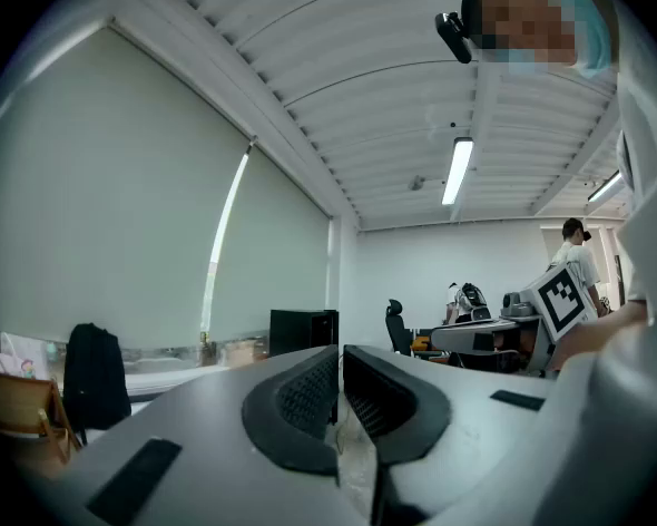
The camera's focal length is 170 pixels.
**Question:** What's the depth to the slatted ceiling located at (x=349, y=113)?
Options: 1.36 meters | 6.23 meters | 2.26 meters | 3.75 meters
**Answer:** 1.36 meters

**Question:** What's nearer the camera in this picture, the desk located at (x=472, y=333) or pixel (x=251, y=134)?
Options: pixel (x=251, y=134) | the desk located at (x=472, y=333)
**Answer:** the desk located at (x=472, y=333)

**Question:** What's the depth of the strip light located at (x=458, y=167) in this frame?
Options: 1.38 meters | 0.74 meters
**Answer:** 1.38 meters

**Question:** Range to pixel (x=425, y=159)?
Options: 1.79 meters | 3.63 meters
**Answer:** 1.79 meters

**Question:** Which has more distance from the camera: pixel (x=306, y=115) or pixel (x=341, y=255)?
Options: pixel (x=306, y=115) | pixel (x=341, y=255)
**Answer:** pixel (x=341, y=255)

